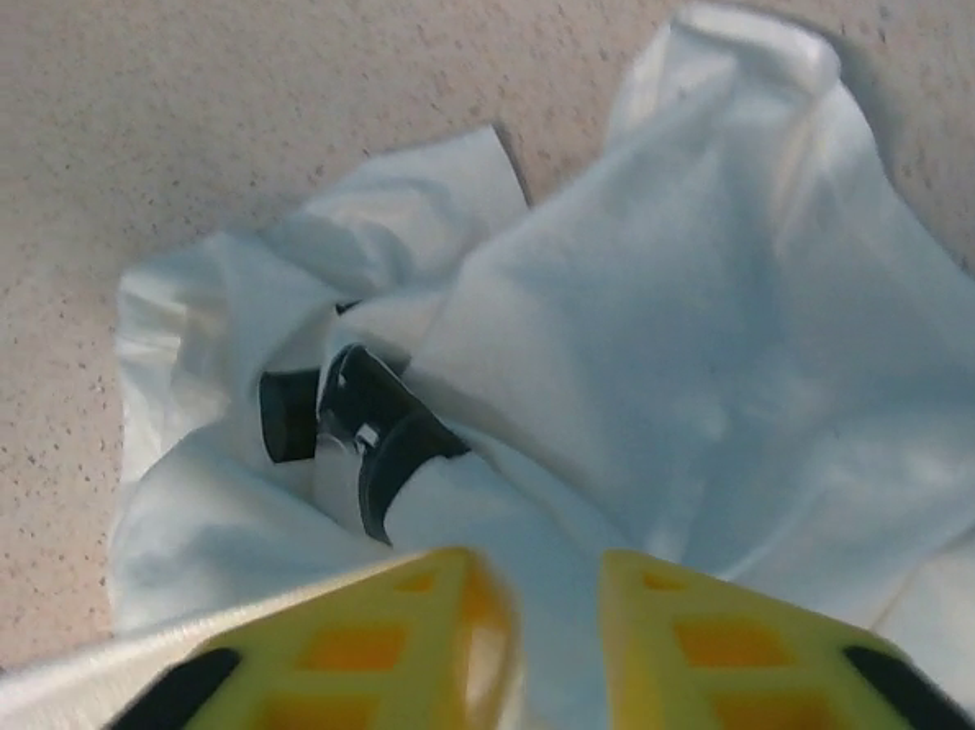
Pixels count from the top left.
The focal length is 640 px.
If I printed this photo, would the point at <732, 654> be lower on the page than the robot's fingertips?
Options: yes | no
yes

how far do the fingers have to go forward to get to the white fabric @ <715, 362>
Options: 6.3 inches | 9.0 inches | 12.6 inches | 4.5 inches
4.5 inches

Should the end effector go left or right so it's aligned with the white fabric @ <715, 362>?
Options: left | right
right

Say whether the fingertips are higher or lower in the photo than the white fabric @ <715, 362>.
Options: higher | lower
lower

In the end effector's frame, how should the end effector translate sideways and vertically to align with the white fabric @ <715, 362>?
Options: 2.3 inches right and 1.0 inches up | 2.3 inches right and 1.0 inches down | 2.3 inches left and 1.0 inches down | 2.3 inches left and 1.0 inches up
2.3 inches right and 1.0 inches down

